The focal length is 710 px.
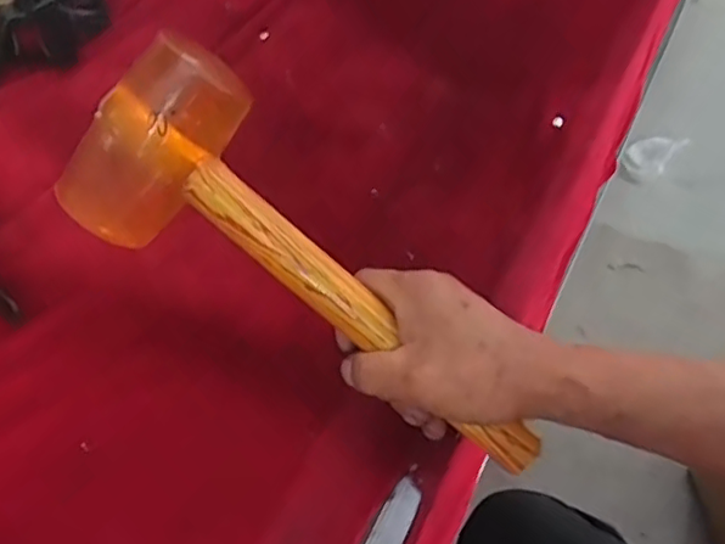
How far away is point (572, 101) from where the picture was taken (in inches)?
23.22

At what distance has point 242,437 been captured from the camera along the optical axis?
1.457 ft

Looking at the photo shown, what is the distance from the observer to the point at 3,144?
584mm

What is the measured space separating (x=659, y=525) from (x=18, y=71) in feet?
3.239

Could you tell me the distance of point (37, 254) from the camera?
20.19 inches

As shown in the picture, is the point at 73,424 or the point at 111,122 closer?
the point at 111,122

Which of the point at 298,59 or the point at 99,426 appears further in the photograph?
the point at 298,59

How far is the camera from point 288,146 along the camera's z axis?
60.4 centimetres

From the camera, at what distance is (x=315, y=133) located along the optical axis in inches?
23.28

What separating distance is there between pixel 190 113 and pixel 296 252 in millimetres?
100

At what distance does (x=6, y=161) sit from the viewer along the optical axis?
57.7 centimetres

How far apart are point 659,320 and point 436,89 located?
880 mm

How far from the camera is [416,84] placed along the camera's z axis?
0.591 m

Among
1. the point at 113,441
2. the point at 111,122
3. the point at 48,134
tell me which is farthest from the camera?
the point at 48,134

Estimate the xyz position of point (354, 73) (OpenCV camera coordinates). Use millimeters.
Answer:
(-7, -171, 613)

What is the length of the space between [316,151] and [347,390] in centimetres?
23.7

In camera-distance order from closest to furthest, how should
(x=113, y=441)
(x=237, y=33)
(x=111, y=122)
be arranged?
(x=111, y=122), (x=113, y=441), (x=237, y=33)

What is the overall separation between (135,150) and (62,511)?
0.220 metres

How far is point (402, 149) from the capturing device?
56.4 centimetres

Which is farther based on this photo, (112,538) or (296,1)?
(296,1)

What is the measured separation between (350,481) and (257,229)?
0.158 m

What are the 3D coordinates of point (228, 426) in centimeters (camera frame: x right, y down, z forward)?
(-8.5, 9.8, 44.9)

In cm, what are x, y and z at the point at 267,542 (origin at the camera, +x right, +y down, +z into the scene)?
(-5.6, 15.8, 41.4)
